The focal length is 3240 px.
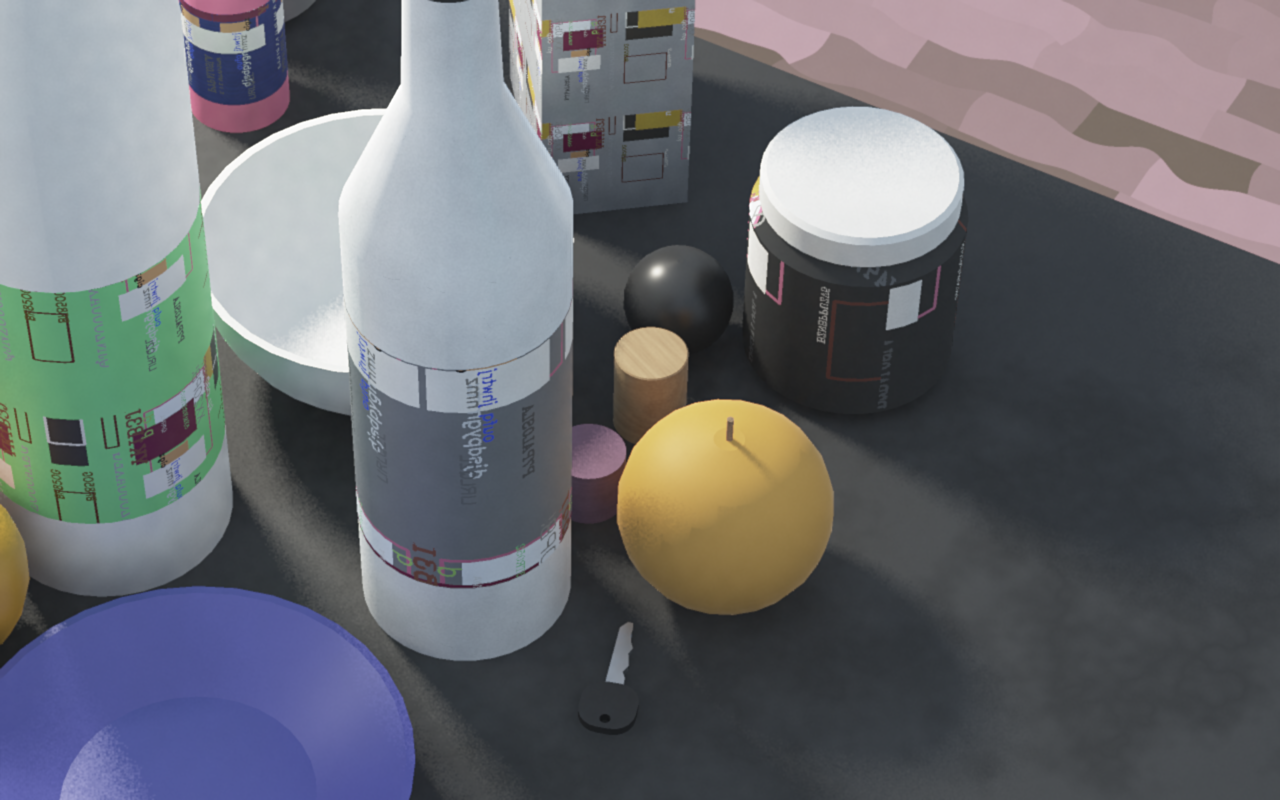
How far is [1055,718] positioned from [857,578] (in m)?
0.092

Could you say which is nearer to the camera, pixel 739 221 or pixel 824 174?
pixel 824 174

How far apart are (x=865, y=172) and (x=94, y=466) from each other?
303 mm

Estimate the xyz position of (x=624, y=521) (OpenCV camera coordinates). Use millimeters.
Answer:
(-5, 43, 1150)

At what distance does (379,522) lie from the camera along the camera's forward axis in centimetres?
112.3

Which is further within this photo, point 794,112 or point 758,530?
point 794,112

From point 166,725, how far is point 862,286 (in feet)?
0.974

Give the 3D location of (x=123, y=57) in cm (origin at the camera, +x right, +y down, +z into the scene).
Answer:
(-16.1, -10.7, 101.3)

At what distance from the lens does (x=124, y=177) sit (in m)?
1.038

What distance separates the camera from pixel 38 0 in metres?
0.996

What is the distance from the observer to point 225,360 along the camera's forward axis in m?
1.259

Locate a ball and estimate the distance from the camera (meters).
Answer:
[680,295], 1.235 meters

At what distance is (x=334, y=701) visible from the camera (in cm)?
112.9

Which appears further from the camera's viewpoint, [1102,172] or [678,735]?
[1102,172]

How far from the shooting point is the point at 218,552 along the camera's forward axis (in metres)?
1.191

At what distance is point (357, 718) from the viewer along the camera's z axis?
1121mm

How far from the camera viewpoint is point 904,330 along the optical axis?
121.0 cm

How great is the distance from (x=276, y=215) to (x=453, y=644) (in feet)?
0.700

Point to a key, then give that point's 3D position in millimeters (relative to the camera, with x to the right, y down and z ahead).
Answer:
(611,693), at (-10, 104, 1146)
